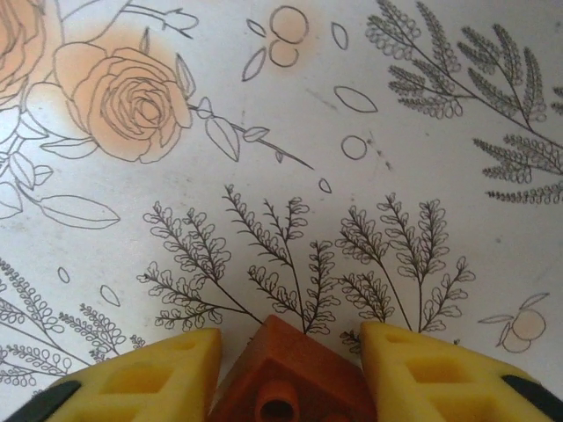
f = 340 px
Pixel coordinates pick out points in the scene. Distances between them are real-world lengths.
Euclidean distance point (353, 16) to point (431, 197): 4.7 centimeters
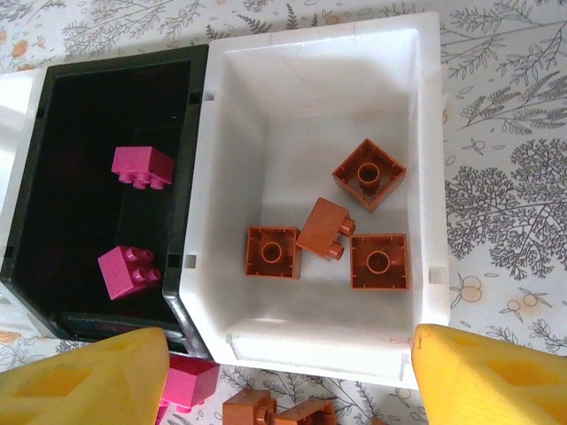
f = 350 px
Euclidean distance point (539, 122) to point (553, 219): 6.1 centimeters
